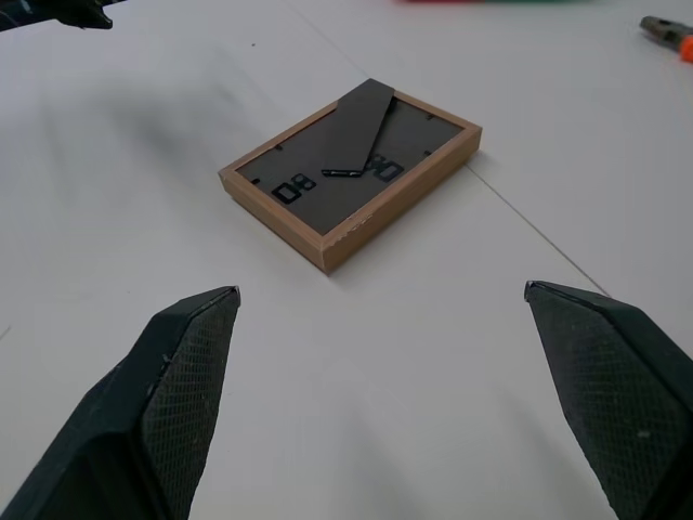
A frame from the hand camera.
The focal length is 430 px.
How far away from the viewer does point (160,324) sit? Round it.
about 7 centimeters
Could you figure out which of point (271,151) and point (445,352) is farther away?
point (271,151)
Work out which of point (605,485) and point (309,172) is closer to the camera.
point (605,485)
